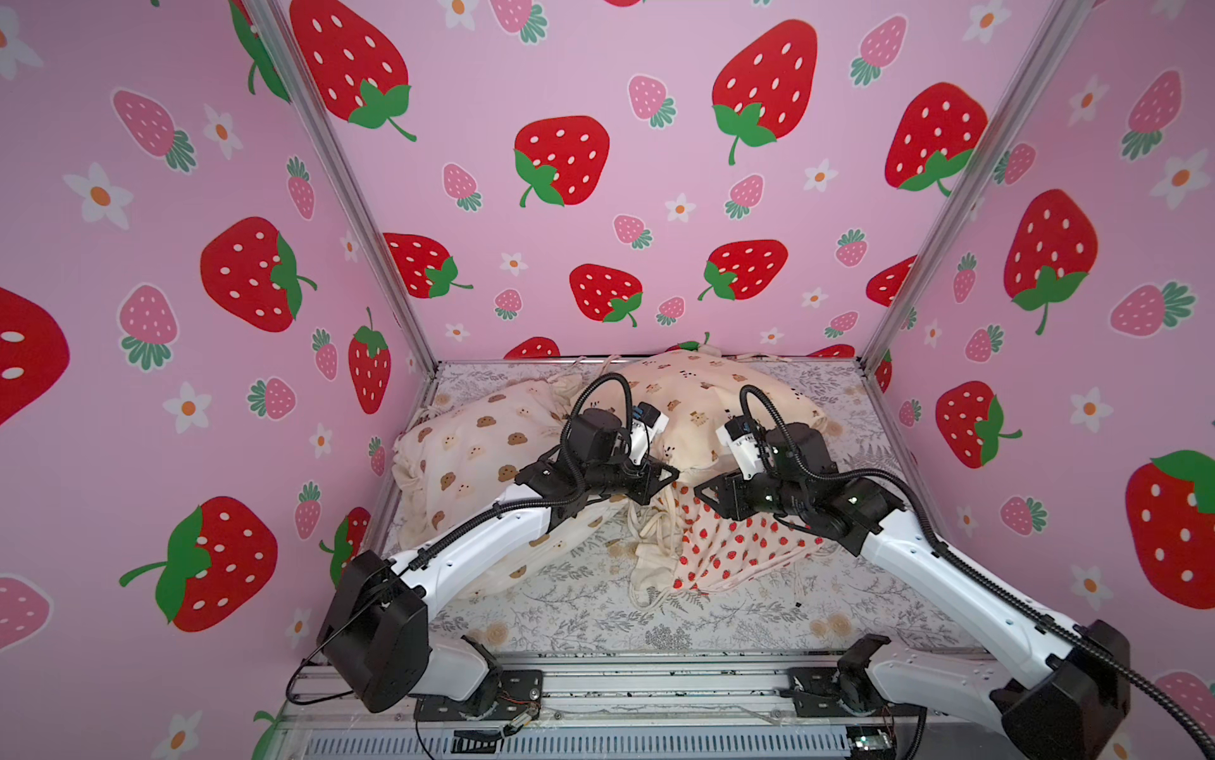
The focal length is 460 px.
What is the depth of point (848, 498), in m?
0.548
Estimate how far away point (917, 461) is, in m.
1.094
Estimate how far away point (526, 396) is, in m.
1.050
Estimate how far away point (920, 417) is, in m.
1.071
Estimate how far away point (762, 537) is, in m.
0.889
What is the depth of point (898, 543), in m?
0.501
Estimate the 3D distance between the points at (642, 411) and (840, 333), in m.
0.780
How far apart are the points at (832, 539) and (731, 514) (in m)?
0.148
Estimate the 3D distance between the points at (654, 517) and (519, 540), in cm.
42.8
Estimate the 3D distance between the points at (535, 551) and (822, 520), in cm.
52.9
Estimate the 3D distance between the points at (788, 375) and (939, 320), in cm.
34.9
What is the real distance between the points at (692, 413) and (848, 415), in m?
0.530
